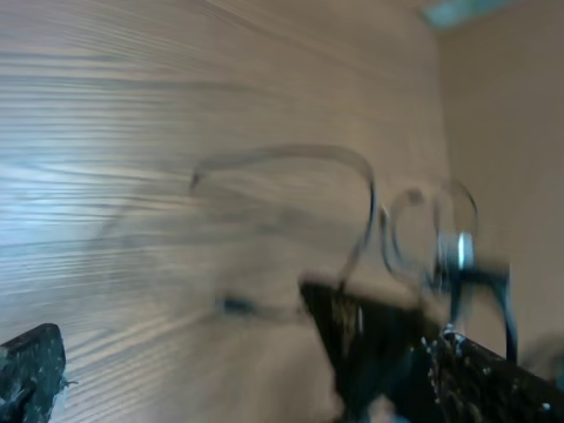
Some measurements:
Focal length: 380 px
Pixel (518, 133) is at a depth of 820mm.
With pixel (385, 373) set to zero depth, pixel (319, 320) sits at 54mm.
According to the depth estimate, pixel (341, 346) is 280mm from the camera.
